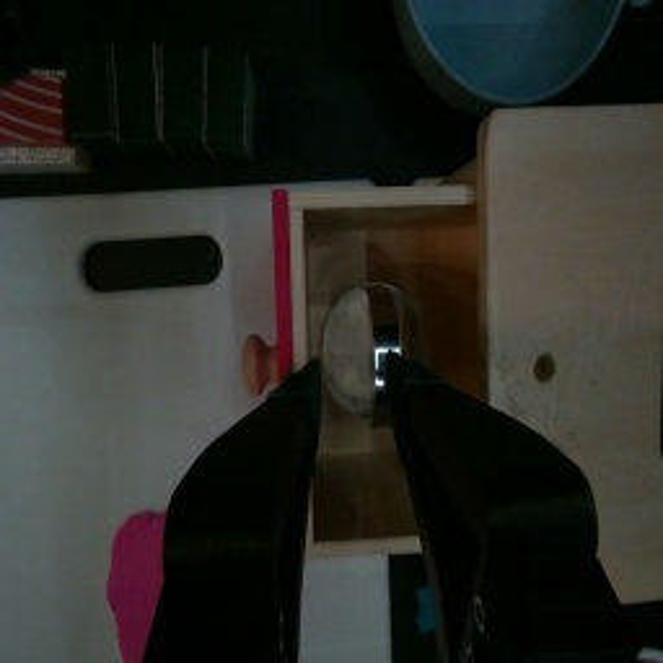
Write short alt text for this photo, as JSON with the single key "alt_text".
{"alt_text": "Dim view from above of a black gripper over a shiny rounded object in an open wooden drawer with a pink front."}
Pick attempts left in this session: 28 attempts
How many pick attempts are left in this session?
28 attempts
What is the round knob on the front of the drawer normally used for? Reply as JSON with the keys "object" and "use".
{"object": "knob", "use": "pulling the drawer open and pushing it shut"}
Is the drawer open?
Yes, it's open.
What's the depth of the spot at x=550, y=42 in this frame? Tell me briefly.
Roughly 24.4 centimetres from the viewpoint.
